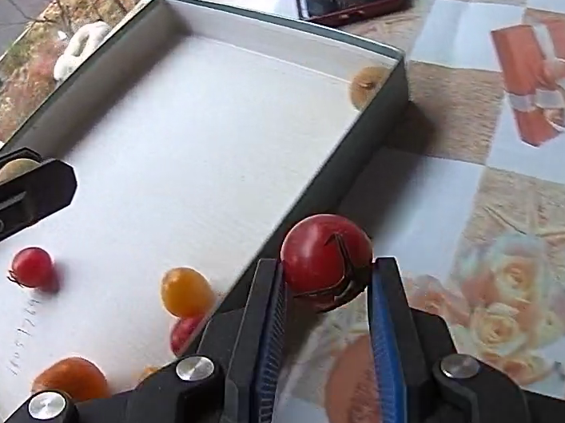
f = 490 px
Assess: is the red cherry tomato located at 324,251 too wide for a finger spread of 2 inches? no
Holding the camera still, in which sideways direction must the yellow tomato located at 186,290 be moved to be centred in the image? right
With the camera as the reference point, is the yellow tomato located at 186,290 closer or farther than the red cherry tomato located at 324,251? farther
